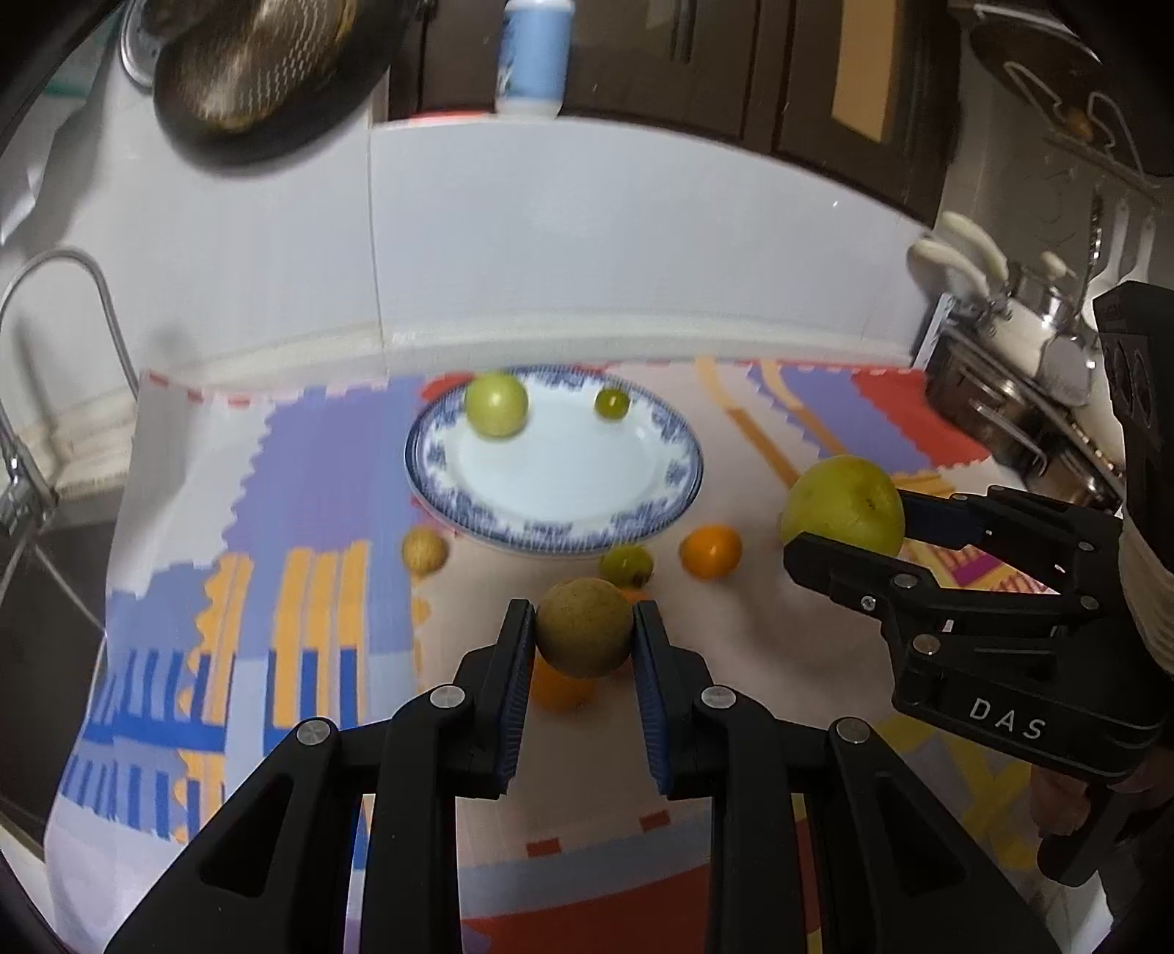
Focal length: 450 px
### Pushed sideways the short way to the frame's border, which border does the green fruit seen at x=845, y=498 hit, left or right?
right

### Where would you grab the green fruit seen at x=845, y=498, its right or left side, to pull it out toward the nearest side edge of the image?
right

